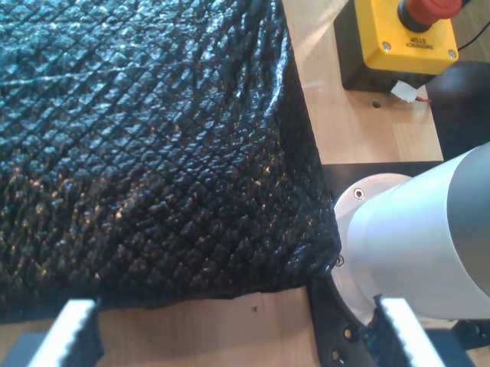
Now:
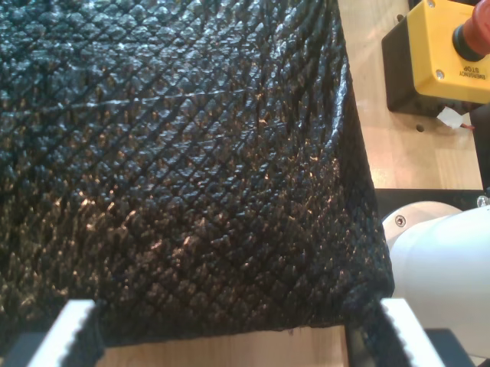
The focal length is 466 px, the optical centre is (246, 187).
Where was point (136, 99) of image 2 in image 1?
[68, 75]
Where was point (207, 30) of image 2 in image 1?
[142, 7]
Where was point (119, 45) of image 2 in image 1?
[51, 25]
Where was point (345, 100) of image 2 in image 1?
[286, 70]
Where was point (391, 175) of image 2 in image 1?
[349, 151]
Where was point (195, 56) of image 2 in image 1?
[129, 32]
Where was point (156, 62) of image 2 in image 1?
[89, 39]
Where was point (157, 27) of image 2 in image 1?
[90, 7]
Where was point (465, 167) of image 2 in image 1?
[423, 140]
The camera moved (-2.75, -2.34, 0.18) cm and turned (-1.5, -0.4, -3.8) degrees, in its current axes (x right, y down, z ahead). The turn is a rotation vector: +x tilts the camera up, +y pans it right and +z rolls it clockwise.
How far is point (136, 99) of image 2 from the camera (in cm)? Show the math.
Same point in image 1: (68, 75)
Lens distortion: small
Corrected for the turn = (68, 75) rotated by (1.5, 0.4, 3.8) degrees = (79, 51)
Disparity in x = 79 - 136 = -57 px
Pixels from centre = 79 - 246 = -167 px
Depth = (focal length * move right - pixels from centre * move ahead) / disparity = (466 * (-2.75) - (-167) * 0.18) / (-57) = (-1281.5 - (-30.06)) / (-57) = -1251.44 / (-57) = 22.0 cm
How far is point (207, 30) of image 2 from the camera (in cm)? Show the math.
Same point in image 1: (142, 7)
Lens distortion: small
Corrected for the turn = (142, 7) rotated by (1.5, 0.4, 3.8) degrees = (157, -13)
Disparity in x = 157 - 207 = -50 px
Pixels from centre = 157 - 246 = -89 px
Depth = (focal length * move right - pixels from centre * move ahead) / disparity = (466 * (-2.75) - (-89) * 0.18) / (-50) = (-1281.5 - (-16.02)) / (-50) = -1265.48 / (-50) = 25.3 cm
